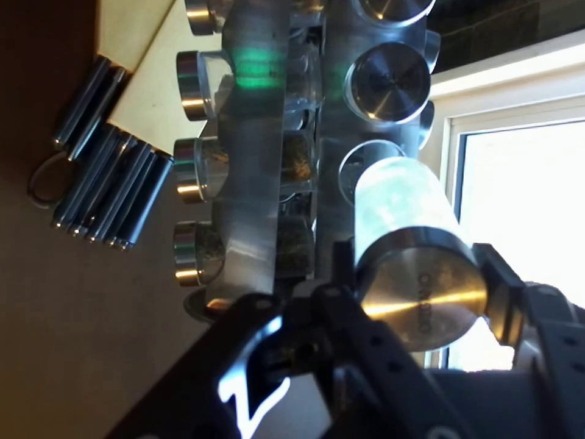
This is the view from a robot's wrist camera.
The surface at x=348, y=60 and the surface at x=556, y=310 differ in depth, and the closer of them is the surface at x=556, y=310.
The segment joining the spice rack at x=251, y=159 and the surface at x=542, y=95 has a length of 0.46 m.
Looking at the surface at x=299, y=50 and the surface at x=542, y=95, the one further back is the surface at x=542, y=95.
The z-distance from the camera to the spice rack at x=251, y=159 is 0.29 m.
